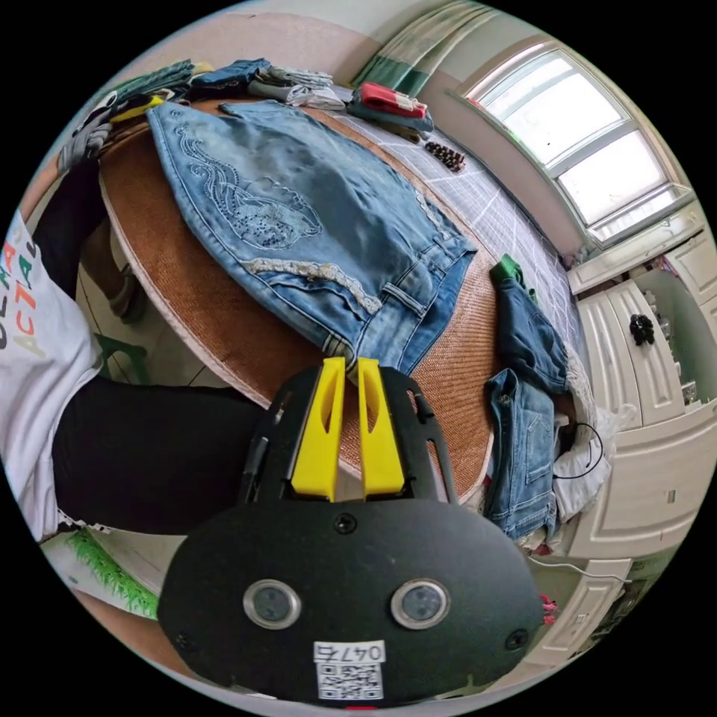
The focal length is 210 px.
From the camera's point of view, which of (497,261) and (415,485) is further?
(497,261)

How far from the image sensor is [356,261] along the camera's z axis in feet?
0.922

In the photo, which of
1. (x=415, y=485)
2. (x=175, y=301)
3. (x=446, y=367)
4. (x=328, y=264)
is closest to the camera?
(x=415, y=485)

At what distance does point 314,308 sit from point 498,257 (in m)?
0.695

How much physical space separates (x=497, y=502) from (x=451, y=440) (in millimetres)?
198

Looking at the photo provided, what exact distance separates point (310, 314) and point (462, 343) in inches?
11.15

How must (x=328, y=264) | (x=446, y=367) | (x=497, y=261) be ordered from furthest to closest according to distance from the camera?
(x=497, y=261) > (x=446, y=367) > (x=328, y=264)

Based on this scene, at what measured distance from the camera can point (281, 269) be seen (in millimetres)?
229

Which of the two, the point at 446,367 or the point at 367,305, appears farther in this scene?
the point at 446,367

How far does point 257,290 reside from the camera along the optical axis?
0.691 feet

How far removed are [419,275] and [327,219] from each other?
163mm

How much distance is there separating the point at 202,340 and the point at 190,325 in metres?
0.025

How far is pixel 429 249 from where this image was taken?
36.7cm

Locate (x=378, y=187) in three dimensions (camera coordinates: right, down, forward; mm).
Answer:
(40, -392, 369)

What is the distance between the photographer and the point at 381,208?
1.132ft

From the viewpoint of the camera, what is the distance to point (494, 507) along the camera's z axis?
31.2cm

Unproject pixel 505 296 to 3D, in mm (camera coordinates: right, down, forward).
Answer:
(358, -168, 432)

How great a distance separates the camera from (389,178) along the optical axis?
0.402m

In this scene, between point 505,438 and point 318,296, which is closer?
point 318,296

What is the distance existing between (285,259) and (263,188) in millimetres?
155

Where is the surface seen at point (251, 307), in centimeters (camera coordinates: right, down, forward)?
(-12.7, -6.7, 22.2)

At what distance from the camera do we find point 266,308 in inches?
8.65

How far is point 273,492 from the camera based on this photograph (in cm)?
5.6
